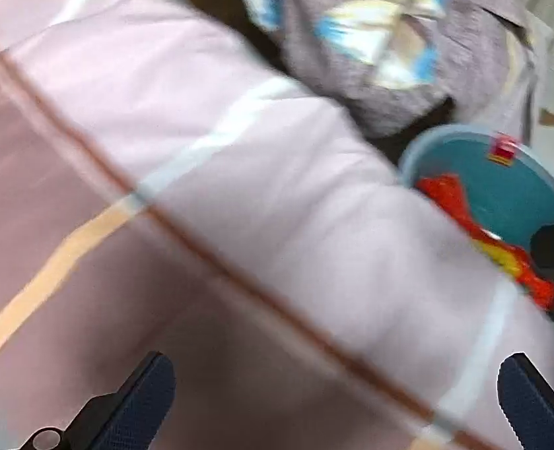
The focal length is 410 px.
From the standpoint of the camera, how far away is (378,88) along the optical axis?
1.233 feet

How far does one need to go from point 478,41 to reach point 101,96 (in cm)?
41.6

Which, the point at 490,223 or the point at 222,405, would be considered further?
the point at 490,223

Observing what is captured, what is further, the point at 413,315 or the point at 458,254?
the point at 458,254

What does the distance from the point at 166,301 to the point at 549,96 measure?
1606 mm

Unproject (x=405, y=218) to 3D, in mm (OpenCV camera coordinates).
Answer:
(73, -4, 225)

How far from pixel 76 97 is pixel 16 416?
20.9cm

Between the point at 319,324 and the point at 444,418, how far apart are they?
0.082 metres

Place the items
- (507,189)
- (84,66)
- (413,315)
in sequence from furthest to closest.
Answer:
(507,189)
(84,66)
(413,315)

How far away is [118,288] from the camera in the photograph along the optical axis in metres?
0.197

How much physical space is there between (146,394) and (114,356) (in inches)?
3.85

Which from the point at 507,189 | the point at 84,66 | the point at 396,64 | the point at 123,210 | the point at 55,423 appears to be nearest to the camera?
the point at 55,423

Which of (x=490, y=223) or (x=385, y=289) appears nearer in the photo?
(x=385, y=289)

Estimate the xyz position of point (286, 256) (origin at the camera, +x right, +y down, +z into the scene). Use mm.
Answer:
(5, 16, 213)

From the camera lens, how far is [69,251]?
0.204 metres

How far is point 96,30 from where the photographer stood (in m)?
0.259

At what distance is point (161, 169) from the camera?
237 millimetres

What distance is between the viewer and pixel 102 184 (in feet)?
0.749

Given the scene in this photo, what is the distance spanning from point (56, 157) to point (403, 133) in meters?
0.374

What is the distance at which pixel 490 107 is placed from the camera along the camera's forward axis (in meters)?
0.460

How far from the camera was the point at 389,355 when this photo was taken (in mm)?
191

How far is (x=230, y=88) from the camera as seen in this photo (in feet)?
0.844

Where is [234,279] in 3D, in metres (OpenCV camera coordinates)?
(-0.022, 0.027, 0.205)
